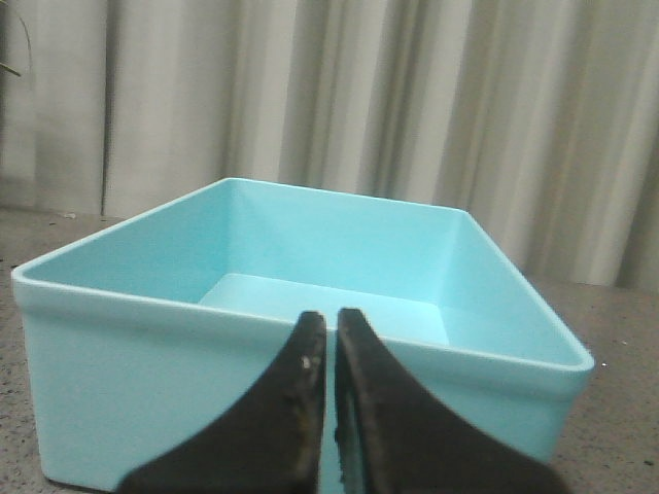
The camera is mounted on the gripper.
From where this photo was taken, how far away is pixel (162, 314)?
=> about 20.7 cm
From the camera, how far is pixel (248, 427)?
=> about 6.5 cm
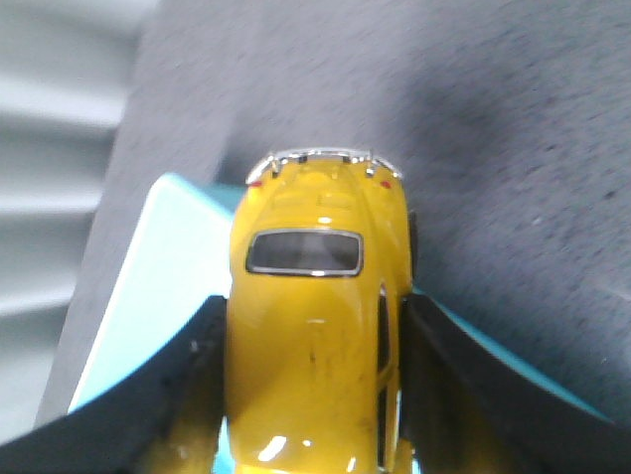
From where this photo was taken, how far away is pixel (547, 270)?
=> about 28.4 cm
From the camera, how far is pixel (572, 147)?
=> about 27.4 cm
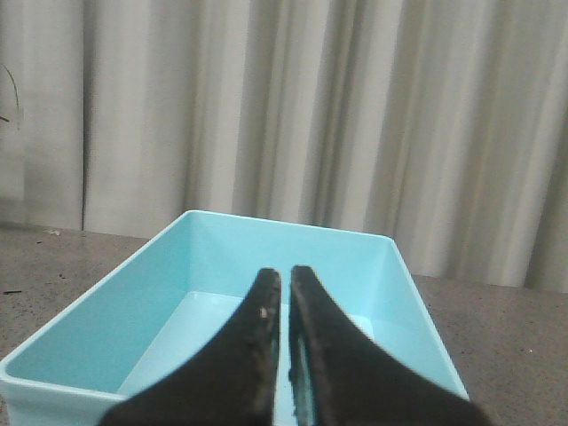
From where this photo was taken, how far away is pixel (243, 240)?
=> about 50.1 cm
From the camera, how far is pixel (530, 123)?
=> about 62.7 cm
